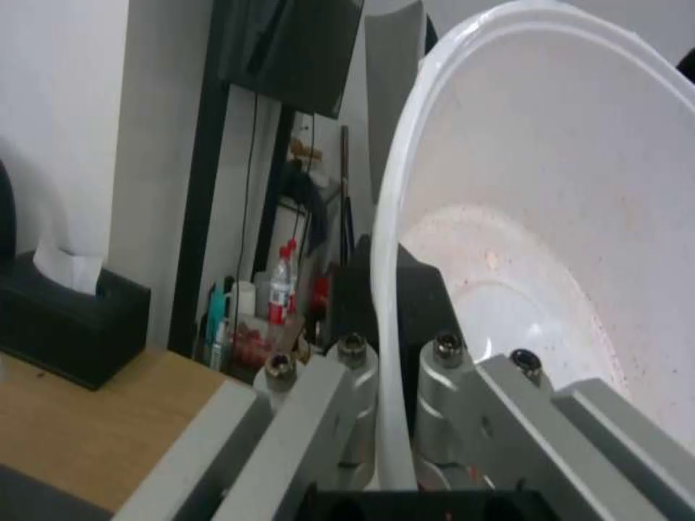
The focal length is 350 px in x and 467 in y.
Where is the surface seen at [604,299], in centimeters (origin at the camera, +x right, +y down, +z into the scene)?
(14.9, 1.7, 20.3)

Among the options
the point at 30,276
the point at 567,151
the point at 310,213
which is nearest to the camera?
the point at 567,151

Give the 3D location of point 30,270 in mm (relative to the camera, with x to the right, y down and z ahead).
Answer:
(-516, 14, 570)

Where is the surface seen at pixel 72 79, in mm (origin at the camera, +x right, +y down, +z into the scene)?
(-466, -228, 593)

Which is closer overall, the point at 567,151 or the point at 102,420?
the point at 567,151

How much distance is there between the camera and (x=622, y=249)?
0.20m

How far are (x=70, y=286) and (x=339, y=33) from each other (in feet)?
2.99

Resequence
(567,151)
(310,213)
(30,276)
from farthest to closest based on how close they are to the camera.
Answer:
(310,213), (30,276), (567,151)

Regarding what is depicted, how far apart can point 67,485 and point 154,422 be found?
0.404 ft

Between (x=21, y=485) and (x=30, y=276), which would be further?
(x=30, y=276)

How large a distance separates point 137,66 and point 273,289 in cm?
68.6

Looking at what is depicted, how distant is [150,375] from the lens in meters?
0.62

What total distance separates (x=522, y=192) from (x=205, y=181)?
671 millimetres

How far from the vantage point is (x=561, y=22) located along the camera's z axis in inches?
6.22

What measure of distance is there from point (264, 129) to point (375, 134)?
0.72 metres

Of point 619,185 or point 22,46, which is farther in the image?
point 22,46

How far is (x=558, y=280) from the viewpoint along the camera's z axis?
206 mm

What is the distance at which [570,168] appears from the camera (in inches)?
7.61

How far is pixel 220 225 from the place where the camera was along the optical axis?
3.287 ft

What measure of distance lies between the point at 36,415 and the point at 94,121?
0.36m

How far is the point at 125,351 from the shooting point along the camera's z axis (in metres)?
0.61

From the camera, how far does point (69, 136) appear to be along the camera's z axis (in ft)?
2.02

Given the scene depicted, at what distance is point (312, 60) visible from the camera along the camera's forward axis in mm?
947
